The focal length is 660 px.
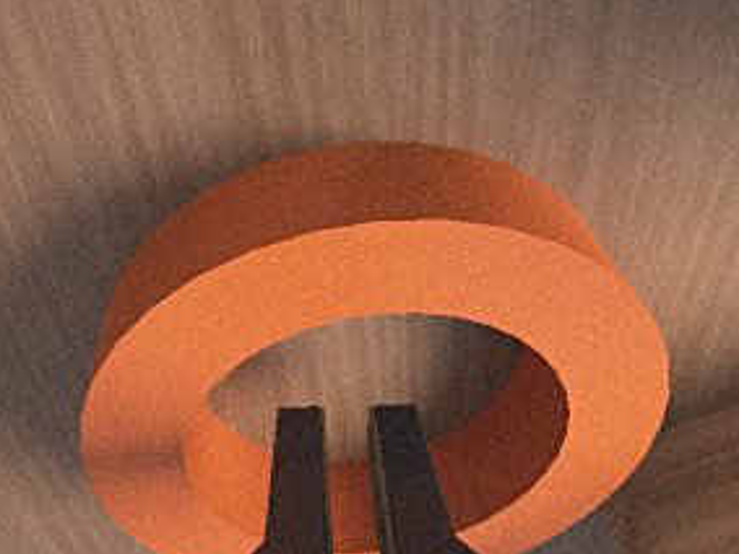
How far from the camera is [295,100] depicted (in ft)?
0.36

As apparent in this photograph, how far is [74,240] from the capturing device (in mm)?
121

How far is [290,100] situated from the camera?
0.11 m

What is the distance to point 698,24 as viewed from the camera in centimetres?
11.3

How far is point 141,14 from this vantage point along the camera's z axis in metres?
0.10
